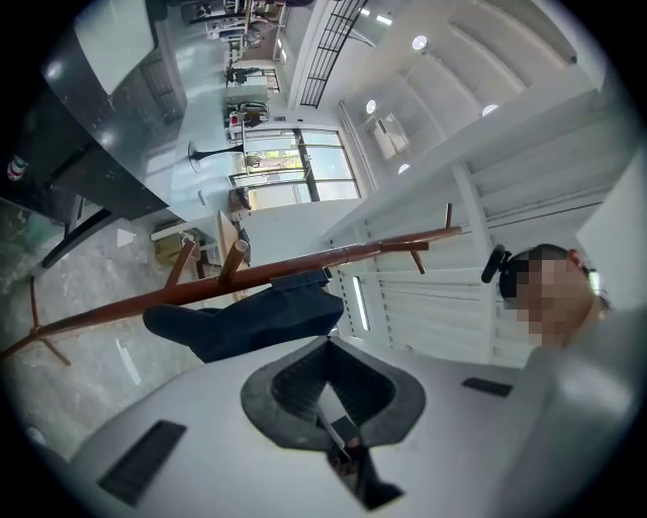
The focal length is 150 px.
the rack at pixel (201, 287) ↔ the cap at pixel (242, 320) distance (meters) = 0.1
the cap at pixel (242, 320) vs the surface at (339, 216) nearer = cap at pixel (242, 320)
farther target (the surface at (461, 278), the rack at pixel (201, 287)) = surface at (461, 278)
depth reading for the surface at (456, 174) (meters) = 1.1
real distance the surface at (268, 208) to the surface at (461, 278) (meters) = 4.5
